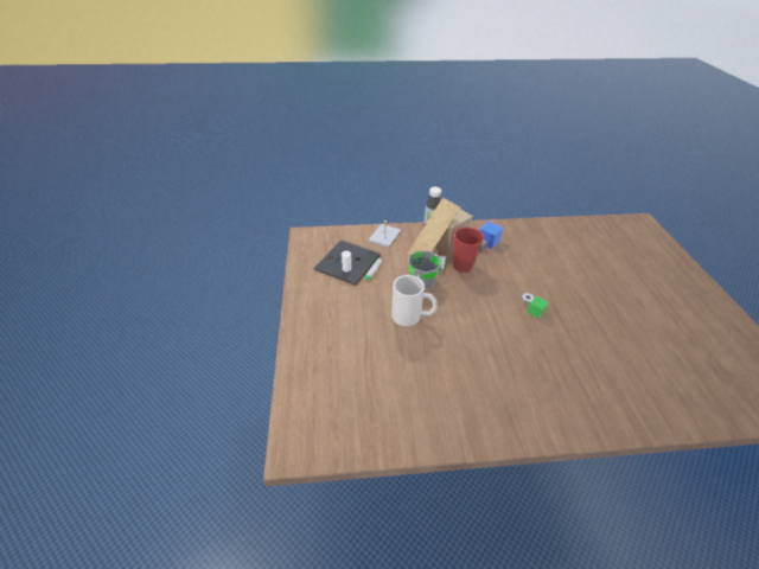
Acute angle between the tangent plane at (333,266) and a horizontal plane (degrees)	2
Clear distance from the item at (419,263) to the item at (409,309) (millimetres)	20
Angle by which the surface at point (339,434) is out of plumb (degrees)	90
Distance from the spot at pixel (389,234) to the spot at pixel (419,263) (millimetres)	175
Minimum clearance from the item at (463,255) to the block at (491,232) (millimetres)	87
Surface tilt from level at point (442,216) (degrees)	46
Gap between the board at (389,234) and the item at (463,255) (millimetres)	188
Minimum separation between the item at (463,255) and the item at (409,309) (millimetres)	175
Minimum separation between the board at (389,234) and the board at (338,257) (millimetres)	42
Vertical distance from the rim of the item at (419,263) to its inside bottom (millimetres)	62
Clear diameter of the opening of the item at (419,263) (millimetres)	80
